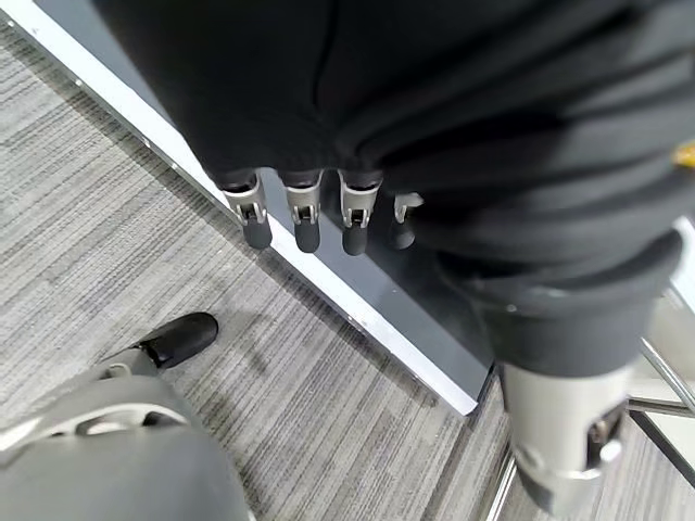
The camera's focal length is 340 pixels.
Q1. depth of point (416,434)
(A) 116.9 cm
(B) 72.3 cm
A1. B

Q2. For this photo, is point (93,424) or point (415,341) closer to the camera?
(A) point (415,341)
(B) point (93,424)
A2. B

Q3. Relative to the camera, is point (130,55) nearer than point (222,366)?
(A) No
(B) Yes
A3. B

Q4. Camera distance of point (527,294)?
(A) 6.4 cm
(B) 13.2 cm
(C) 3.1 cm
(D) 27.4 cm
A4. A

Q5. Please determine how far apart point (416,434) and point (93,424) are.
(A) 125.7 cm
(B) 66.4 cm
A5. B

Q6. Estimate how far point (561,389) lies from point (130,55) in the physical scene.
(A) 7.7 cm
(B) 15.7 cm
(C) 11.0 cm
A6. C

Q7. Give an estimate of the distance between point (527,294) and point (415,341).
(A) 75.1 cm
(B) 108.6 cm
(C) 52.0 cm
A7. C

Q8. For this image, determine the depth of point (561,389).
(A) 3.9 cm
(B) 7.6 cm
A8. B

